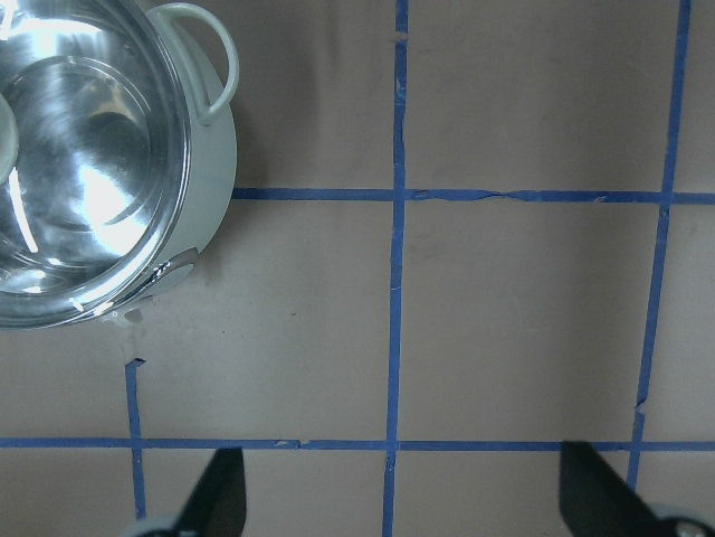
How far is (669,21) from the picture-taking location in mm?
432

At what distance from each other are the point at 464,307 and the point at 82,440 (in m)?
0.386

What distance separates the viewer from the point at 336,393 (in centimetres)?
49.1

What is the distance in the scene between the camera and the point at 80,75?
1.300 ft

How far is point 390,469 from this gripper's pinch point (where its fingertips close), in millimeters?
372

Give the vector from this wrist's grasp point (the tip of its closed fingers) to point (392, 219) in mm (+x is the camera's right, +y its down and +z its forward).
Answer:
(17, -101, 301)

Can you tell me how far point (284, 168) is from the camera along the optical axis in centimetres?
45.3

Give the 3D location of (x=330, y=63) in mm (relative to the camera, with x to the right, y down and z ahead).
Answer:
(-25, -173, 437)

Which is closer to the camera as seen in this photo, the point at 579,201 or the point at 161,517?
the point at 579,201

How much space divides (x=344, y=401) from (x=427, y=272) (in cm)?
14.5

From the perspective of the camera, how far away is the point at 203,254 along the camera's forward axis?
0.466 meters

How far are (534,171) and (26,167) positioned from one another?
419mm

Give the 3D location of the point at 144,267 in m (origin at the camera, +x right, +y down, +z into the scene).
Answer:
(-0.137, 0.000, 0.332)

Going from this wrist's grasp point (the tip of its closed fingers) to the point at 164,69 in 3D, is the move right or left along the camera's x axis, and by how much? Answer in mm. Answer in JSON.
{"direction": "left", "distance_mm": 130}

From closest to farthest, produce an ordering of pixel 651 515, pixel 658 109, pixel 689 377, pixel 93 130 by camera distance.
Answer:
pixel 651 515 < pixel 93 130 < pixel 658 109 < pixel 689 377

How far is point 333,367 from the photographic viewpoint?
0.486 metres

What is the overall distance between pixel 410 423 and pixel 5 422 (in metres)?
0.388

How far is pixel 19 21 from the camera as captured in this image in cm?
37.1

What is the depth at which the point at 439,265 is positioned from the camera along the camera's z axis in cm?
46.9

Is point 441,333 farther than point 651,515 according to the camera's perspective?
Yes

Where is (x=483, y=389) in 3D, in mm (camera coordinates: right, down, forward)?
(116, 114, 491)

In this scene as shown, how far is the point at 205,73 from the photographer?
1.170 ft

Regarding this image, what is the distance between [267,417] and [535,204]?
12.45 inches

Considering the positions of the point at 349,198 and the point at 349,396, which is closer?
the point at 349,198

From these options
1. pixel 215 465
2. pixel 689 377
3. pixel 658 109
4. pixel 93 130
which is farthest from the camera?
pixel 689 377

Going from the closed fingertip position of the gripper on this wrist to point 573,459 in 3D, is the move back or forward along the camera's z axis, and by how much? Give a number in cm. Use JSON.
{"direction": "back", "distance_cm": 2.5}

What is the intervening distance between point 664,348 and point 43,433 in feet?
1.950
